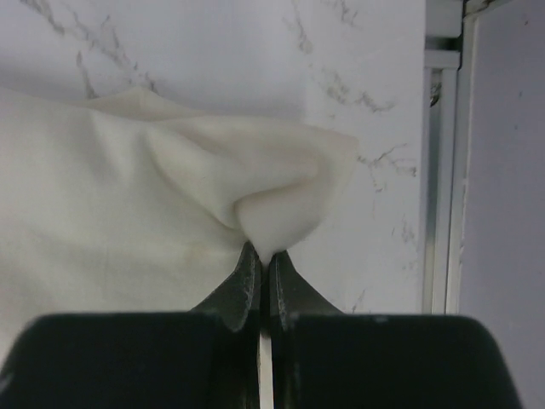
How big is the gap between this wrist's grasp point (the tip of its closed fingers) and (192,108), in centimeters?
7.5

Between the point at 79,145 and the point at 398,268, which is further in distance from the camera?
the point at 398,268

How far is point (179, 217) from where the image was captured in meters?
0.15

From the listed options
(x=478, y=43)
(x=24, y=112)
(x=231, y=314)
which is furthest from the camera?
(x=478, y=43)

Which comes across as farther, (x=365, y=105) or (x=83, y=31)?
(x=365, y=105)

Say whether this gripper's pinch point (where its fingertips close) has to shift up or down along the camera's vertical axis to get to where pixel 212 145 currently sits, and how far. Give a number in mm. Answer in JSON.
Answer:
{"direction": "up", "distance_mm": 47}

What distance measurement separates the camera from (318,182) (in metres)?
0.15

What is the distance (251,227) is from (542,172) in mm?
173

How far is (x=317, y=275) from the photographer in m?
0.18

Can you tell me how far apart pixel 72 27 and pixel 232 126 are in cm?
7.9

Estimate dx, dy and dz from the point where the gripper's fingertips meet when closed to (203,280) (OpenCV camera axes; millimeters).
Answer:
(-30, 15, 7)

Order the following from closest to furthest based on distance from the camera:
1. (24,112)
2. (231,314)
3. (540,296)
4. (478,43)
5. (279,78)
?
(231,314)
(24,112)
(279,78)
(540,296)
(478,43)

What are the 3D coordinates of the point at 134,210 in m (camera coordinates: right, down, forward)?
(-0.058, 0.002, 0.143)

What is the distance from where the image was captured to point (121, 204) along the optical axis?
0.14 metres

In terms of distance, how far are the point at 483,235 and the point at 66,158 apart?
0.808ft

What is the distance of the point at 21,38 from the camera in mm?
135

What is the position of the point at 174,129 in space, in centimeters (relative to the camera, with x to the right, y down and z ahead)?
(-4.2, -3.3, 14.3)

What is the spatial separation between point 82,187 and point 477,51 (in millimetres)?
246

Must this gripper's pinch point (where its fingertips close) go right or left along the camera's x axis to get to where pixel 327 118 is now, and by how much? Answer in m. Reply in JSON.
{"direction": "right", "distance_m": 0.031}

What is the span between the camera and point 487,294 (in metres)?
0.23

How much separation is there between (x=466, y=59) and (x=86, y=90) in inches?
8.84

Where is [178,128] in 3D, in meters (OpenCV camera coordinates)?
(-0.040, -0.033, 0.144)

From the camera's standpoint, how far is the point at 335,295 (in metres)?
0.19

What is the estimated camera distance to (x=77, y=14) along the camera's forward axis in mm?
139

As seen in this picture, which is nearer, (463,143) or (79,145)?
(79,145)

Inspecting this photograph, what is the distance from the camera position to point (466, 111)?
22.0cm

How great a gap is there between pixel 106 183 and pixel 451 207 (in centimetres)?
20.9
